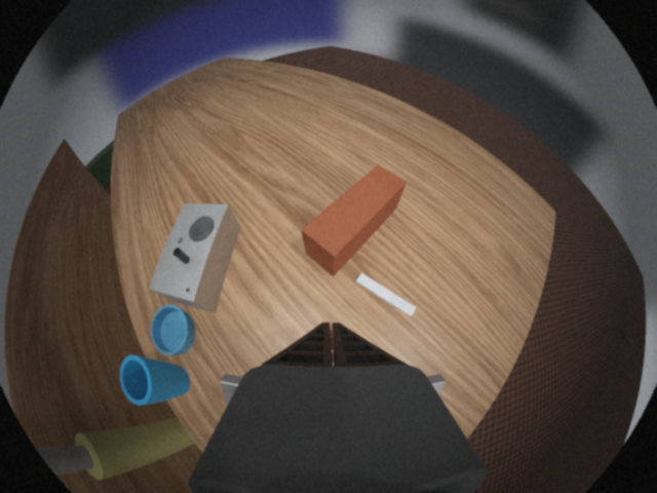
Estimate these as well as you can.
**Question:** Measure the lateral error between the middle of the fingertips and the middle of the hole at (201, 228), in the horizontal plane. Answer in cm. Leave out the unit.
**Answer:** 18.5

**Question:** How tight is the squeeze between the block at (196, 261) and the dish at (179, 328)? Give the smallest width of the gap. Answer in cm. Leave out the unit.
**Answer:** 0.6

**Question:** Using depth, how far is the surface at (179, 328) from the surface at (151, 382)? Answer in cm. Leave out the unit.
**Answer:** 9.7

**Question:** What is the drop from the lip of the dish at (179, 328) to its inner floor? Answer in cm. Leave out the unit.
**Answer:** 1.5

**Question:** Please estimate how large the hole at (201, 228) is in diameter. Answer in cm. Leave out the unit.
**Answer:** 3.5

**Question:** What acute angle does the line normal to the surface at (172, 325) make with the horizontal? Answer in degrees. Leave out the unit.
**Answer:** 90

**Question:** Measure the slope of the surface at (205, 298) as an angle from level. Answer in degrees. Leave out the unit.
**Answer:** 90

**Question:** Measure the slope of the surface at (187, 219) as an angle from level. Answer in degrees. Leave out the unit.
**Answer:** 1

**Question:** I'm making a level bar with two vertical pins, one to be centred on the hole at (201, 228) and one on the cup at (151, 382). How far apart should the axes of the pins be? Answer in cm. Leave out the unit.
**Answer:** 18.1

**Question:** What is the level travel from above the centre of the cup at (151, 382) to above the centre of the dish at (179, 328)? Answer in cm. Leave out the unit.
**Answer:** 6.1

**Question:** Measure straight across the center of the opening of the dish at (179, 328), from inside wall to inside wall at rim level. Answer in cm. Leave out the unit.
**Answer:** 5.4

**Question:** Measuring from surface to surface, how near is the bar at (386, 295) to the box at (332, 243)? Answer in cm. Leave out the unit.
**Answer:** 2.3

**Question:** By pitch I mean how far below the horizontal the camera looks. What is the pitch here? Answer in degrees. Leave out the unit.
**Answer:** 61

